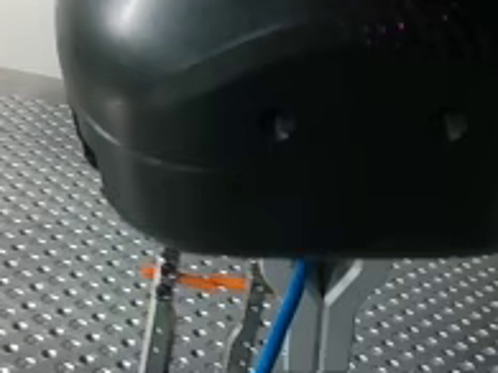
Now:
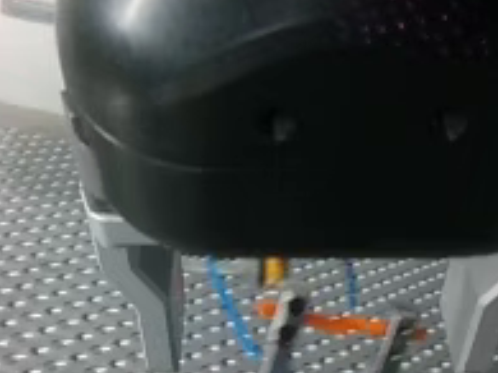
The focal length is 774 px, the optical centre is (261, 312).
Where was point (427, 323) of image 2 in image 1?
[398, 273]
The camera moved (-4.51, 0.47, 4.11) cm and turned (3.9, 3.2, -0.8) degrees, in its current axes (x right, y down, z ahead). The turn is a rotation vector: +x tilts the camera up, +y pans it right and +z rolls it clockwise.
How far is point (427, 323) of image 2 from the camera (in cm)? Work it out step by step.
Same point in image 1: (398, 273)
Lens distortion: small
Corrected for the turn = (398, 273) rotated by (-3.9, -3.2, 0.8) degrees = (354, 327)
Disparity in x = 354 − 427 = -73 px
Pixels from centre = 354 − 261 = 93 px
Depth = (focal length × move right − pixels from centre × move ahead) / disparity = (774 × (-4.51) − 93 × 4.11) / (-73) = (-3490.74 − 382.23) / (-73) = -3872.97 / (-73) = 53.1 cm
